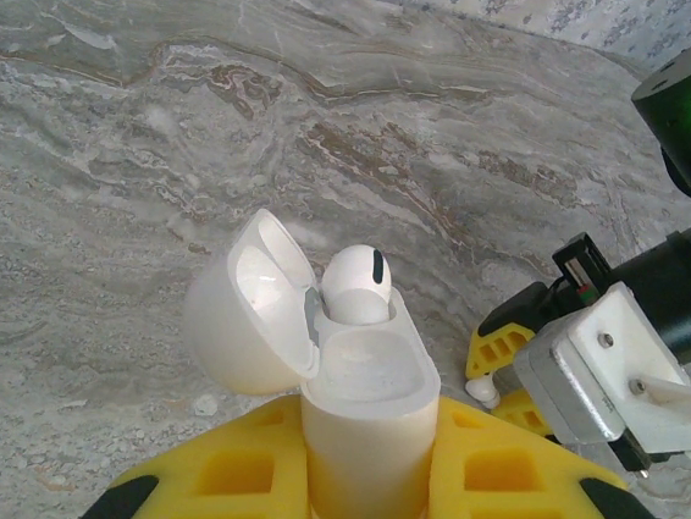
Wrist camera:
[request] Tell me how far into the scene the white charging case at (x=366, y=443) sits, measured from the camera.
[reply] ~0.065 meters
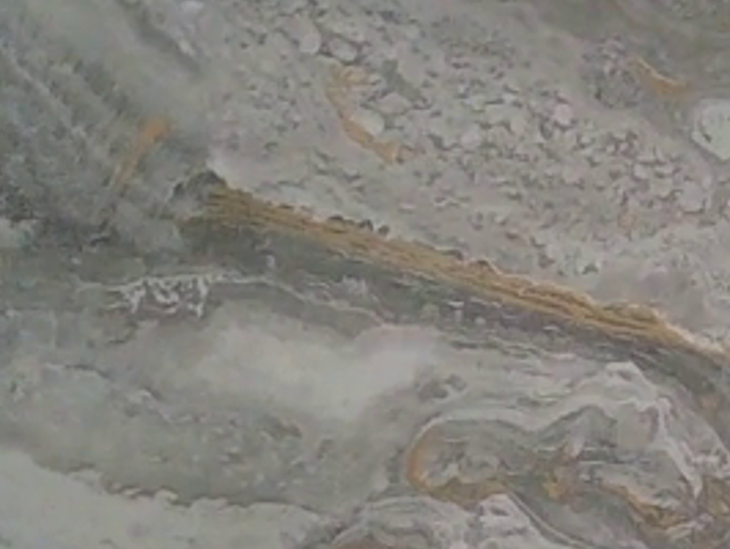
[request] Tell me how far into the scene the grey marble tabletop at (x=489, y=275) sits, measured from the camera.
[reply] ~0.179 meters
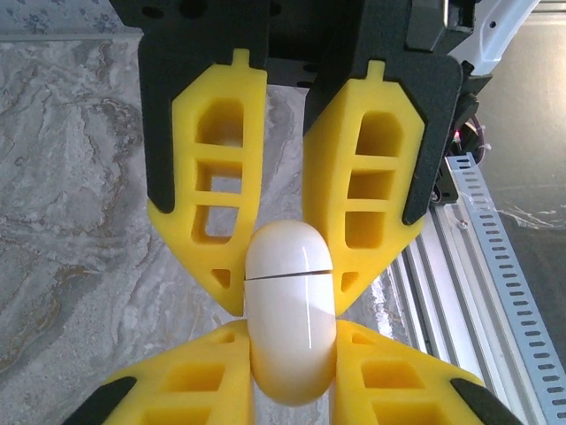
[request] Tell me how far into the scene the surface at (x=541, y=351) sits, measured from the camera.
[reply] ~0.368 meters
